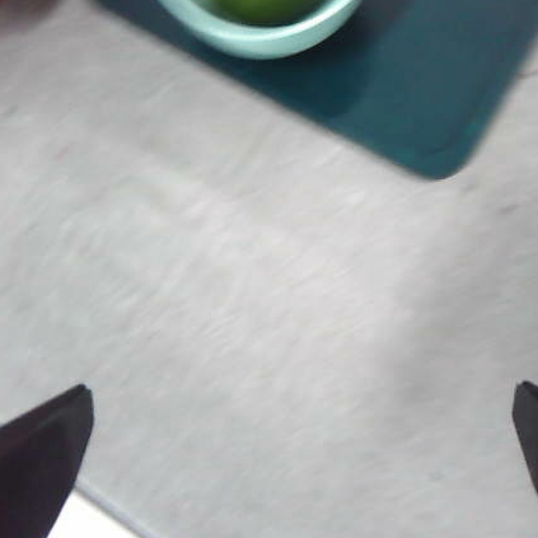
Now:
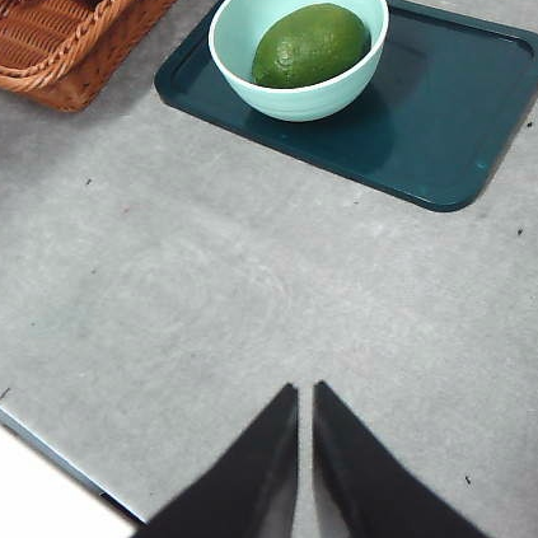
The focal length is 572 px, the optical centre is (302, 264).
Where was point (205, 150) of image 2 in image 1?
[154, 77]
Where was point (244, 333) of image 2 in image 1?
[207, 313]
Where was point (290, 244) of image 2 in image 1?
[257, 209]
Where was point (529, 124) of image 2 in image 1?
[530, 74]
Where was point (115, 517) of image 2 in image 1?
[78, 503]
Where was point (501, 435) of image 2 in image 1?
[468, 432]
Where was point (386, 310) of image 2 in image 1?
[360, 294]
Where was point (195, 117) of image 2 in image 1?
[139, 29]
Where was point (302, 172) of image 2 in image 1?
[267, 118]
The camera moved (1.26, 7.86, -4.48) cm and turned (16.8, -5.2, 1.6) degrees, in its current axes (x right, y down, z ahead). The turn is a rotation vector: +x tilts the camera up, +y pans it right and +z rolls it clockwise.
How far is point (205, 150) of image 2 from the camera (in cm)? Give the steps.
Match in image 1: (154, 77)
Lens distortion: small
With the camera's turn undone = (154, 77) rotated by (-16.8, 5.2, -1.6) degrees = (212, 256)
Shift in y = 256 − 150 = 106 px
Pixels from centre = 256 − 264 = -8 px
Depth = (focal length × move down − pixels from centre × move ahead) / shift = (572 × 7.86 − (-8) × (-4.48)) / 106 = (4495.92 − 35.84) / 106 = 4460.08 / 106 = 42.1 cm
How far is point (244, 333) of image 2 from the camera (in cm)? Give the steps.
Match in image 1: (207, 313)
Lens distortion: small
With the camera's turn undone = (207, 313) rotated by (-16.8, 5.2, -1.6) degrees = (259, 492)
Shift in y = 492 − 333 = 159 px
Pixels from centre = 492 − 264 = 228 px
Depth = (focal length × move down − pixels from centre × move ahead) / shift = (572 × 7.86 − 228 × (-4.48)) / 159 = (4495.92 − (-1021.44)) / 159 = 5517.36 / 159 = 34.7 cm
